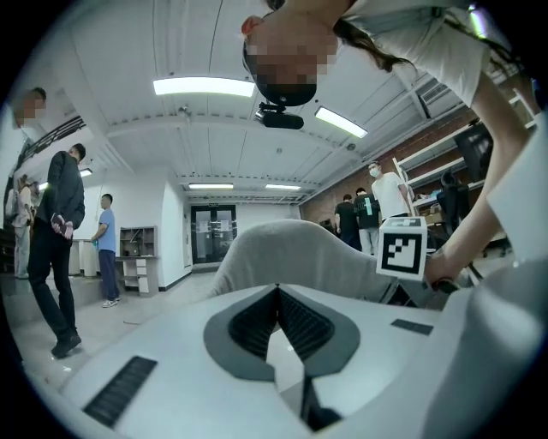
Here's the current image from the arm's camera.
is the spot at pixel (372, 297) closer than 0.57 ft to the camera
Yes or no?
no
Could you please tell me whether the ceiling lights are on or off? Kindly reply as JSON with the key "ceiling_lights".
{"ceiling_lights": "on"}
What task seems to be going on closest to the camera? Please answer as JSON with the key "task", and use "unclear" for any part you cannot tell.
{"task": "a person leaning over and handling gripper equipment; exact goal unclear"}
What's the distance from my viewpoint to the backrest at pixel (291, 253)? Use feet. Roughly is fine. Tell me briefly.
It's roughly 1 ft from the lens.
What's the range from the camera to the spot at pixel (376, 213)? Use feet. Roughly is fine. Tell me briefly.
About 6 ft.
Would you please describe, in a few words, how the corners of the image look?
Dark and rounded, fisheye-style
